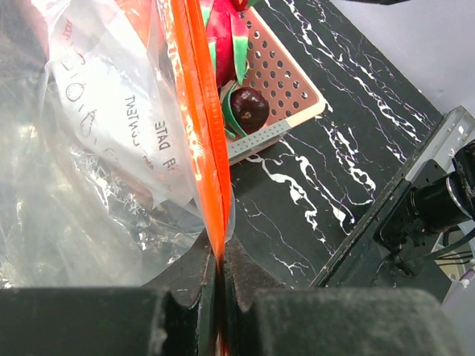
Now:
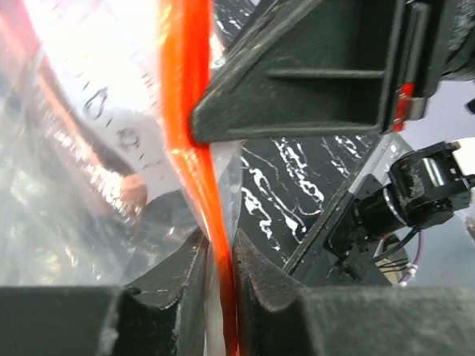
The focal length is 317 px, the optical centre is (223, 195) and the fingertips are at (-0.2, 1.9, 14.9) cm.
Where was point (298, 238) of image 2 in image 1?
[346, 229]
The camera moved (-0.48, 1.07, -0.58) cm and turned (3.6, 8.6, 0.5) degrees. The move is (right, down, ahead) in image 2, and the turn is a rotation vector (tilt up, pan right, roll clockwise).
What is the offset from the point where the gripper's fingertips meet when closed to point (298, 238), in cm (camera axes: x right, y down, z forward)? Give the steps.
Match in image 1: (346, 229)
Lens distortion: small
Corrected for the turn = (346, 229) rotated by (-3.6, -8.6, -0.5) degrees = (295, 247)
Shift in y = 247 - 238 = 9 px, too small to triangulate
Estimated depth ≈ 39.5 cm
Right of the camera = (x - centre x) * depth / focal length = (298 - 223) * 39.5 / 317 = 9.3 cm
Down from the camera = (y - centre y) * depth / focal length = (238 - 195) * 39.5 / 317 = 5.4 cm
Offset = (right, down, depth) - fingertips = (9.3, 5.4, 39.5) - (-0.2, 1.9, 14.9) = (9.5, 3.5, 24.6) cm
Between the fingers? no
